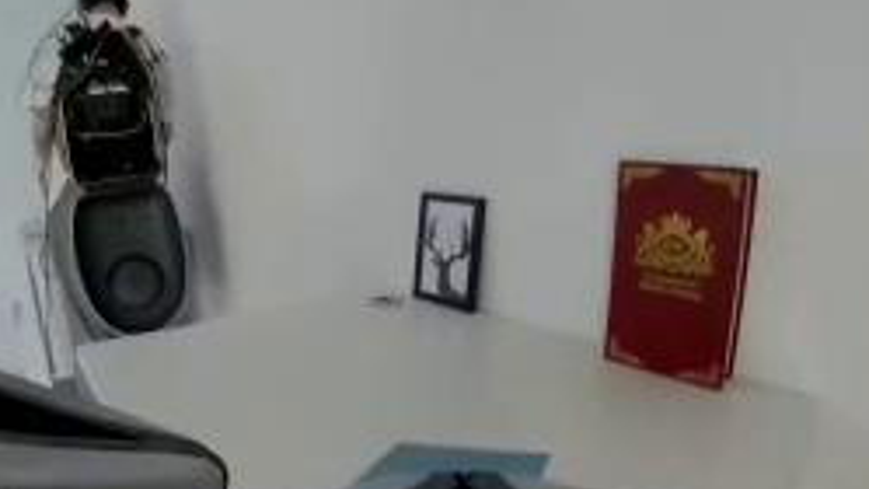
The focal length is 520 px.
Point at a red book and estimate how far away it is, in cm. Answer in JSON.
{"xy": [685, 218], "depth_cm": 62.2}
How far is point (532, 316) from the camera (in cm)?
84.5
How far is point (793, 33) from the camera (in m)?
0.550
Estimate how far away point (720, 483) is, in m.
0.416
